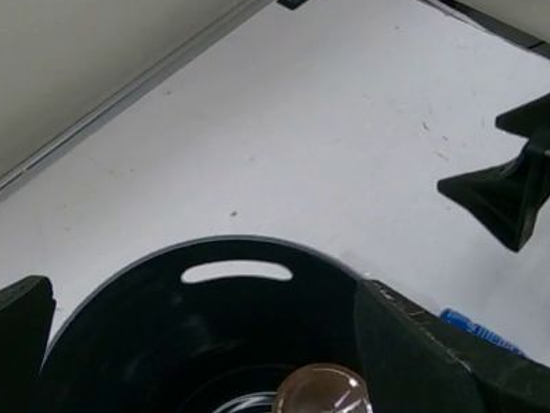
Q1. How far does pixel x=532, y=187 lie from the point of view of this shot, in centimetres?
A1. About 35.3 centimetres from the camera.

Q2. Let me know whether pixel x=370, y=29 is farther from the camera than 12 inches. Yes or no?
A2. Yes

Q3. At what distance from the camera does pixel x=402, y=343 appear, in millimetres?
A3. 111 millimetres from the camera.

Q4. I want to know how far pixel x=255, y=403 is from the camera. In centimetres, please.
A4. That's 43.2 centimetres.

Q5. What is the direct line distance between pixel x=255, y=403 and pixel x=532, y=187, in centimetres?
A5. 25.6 centimetres or so.

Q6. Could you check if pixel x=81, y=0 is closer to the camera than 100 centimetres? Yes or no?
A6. Yes

